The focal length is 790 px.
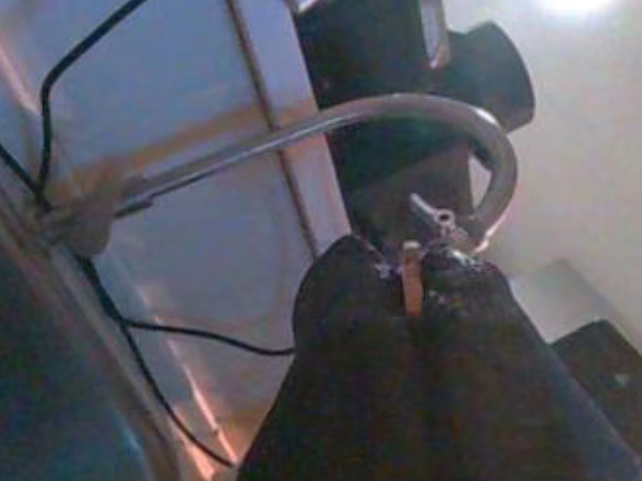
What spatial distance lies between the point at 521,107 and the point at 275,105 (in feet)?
0.864

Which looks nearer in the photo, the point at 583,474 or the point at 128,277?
the point at 583,474

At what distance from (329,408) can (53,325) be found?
53.2 cm

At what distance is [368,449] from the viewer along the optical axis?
0.065 m

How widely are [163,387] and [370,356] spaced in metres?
0.712

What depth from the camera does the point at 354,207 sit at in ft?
2.318

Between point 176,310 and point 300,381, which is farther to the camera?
point 176,310

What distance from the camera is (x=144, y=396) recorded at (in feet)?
2.267

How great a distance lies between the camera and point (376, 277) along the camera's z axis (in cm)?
8.5

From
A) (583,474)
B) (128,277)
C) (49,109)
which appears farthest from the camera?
(128,277)

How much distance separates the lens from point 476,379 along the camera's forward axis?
6.9cm

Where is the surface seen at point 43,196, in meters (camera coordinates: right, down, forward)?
(-0.195, -0.031, 0.553)

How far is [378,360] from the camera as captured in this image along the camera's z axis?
72mm

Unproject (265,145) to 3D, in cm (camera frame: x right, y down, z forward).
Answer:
(-3.9, -6.7, 55.2)

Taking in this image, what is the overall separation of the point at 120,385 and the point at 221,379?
0.169m

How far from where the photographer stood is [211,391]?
801 mm

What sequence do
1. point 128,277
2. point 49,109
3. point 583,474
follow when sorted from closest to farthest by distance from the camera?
point 583,474 < point 49,109 < point 128,277

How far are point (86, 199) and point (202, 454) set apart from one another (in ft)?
1.078

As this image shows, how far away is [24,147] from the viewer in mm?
559

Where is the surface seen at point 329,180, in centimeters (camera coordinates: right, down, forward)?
(0.7, -5.0, 66.1)

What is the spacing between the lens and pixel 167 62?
0.562 m

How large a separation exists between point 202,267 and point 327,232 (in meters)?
0.117

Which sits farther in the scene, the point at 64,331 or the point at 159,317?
the point at 159,317
